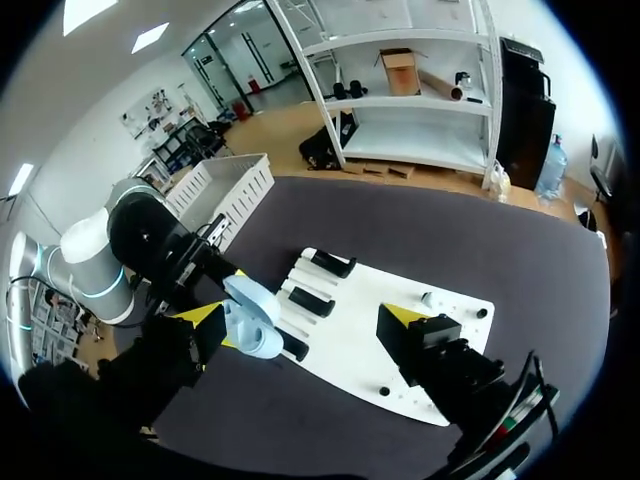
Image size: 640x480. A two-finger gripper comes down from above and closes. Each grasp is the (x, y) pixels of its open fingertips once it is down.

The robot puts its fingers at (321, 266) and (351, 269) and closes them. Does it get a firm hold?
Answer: No

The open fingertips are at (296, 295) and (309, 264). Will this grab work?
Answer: No

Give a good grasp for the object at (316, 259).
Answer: [[329, 281], [342, 254]]

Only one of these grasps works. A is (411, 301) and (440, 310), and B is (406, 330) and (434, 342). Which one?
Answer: A

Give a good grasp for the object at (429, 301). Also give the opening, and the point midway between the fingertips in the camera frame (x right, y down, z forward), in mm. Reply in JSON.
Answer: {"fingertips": [[414, 299], [438, 311]], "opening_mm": 35, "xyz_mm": [141, 86, 212]}

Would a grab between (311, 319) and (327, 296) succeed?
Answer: Yes

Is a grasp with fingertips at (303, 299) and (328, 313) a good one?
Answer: No

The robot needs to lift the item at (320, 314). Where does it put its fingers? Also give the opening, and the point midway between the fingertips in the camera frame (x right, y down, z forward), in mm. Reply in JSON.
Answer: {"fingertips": [[307, 320], [323, 292]], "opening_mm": 43, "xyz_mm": [10, 96, 267]}

